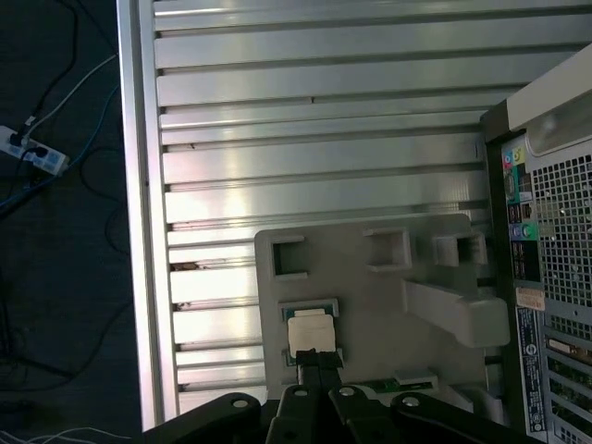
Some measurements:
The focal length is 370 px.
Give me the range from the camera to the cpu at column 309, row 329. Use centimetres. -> 34
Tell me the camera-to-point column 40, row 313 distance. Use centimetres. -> 115
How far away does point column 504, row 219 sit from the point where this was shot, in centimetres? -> 35
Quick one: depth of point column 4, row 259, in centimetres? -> 115
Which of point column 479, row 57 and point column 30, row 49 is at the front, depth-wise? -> point column 479, row 57
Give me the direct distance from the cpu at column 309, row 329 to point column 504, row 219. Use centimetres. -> 22
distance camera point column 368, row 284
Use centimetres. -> 36
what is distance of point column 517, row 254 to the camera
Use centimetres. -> 34
